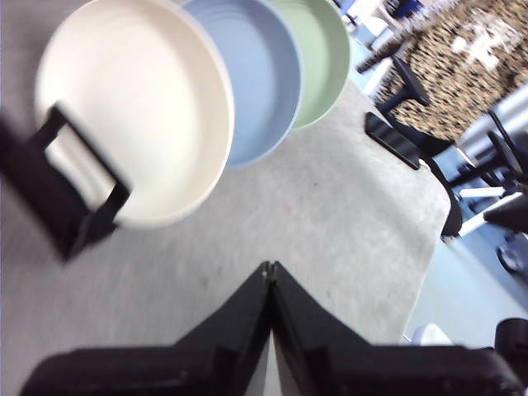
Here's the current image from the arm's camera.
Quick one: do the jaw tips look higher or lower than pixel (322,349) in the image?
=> higher
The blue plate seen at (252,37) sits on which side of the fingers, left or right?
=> left
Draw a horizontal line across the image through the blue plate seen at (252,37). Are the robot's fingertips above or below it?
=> below
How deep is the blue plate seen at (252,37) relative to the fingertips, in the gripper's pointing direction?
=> 13.3 in
